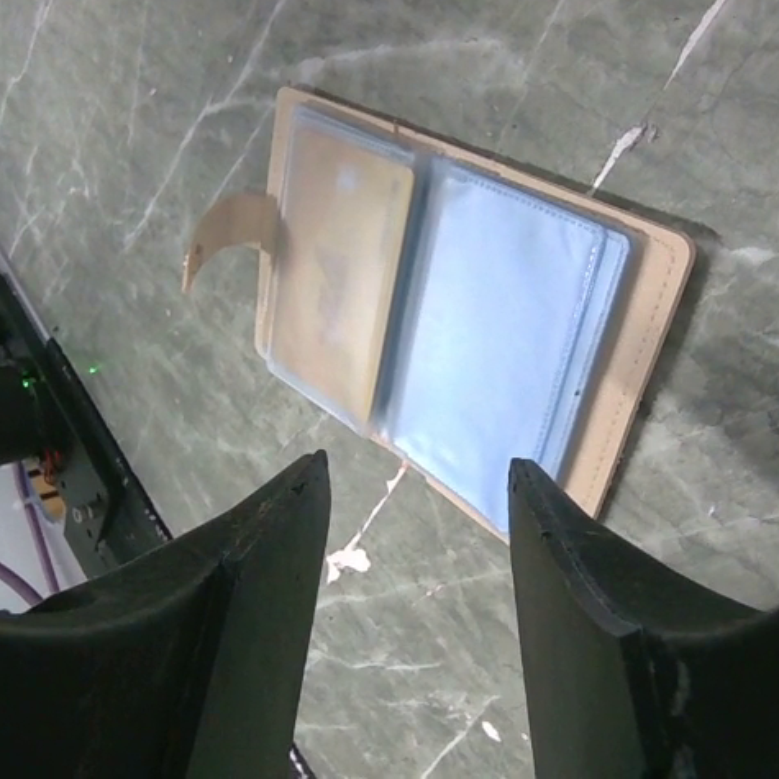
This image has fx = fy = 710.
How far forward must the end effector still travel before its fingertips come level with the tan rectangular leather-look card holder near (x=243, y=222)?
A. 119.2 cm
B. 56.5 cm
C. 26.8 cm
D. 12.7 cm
D. 12.7 cm
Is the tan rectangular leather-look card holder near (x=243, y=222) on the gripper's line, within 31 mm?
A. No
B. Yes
A. No
